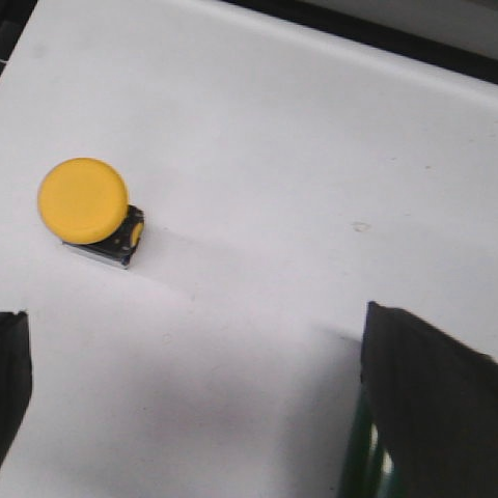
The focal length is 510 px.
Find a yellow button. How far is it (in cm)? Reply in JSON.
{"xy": [83, 194], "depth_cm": 21.3}
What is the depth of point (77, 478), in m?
0.252
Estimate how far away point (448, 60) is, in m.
0.317
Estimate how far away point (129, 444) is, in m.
0.257
